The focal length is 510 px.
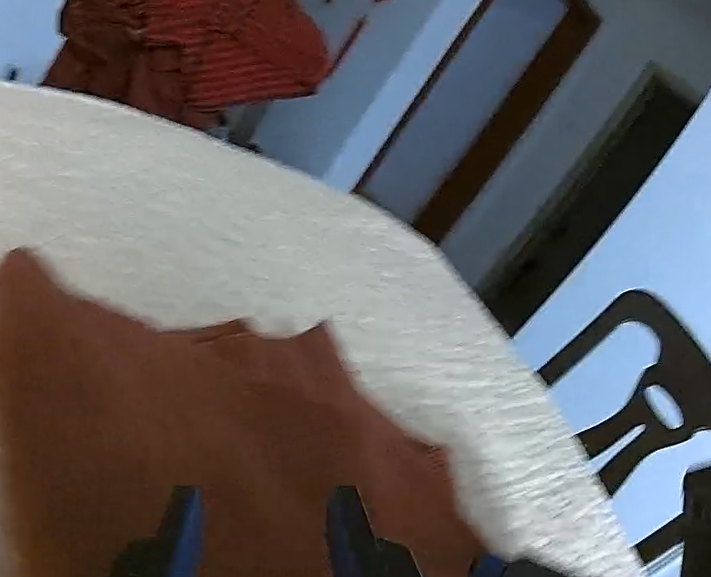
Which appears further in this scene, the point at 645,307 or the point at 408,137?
the point at 408,137

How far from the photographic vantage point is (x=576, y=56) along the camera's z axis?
2.62m

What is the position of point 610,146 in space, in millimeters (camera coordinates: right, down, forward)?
(1522, -867, 2667)

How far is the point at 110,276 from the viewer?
0.28 metres

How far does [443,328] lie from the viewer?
1.695 ft

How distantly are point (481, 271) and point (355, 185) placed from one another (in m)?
0.99

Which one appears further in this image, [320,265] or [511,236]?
[511,236]

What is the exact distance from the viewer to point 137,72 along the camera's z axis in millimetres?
744

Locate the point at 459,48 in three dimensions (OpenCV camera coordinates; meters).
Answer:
(0.553, -1.194, 2.303)

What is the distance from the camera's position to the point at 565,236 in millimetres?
2890

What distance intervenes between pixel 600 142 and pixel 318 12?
5.711 feet

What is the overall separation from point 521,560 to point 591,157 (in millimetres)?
2914

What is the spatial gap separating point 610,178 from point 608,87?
1.753ft

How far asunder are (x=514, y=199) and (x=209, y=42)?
2.46 meters

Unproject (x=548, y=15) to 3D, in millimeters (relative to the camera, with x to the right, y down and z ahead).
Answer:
(1221, -1657, 2598)

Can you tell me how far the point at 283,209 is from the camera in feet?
1.70

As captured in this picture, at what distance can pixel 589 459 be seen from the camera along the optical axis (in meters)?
0.77

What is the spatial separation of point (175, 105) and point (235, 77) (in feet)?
0.38

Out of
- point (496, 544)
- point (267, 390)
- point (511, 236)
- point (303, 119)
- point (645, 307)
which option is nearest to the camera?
point (267, 390)

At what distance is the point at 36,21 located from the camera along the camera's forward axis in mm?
1327

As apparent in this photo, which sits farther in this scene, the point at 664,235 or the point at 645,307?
the point at 664,235

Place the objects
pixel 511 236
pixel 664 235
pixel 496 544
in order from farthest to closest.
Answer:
pixel 511 236
pixel 664 235
pixel 496 544

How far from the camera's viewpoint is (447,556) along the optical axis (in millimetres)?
238
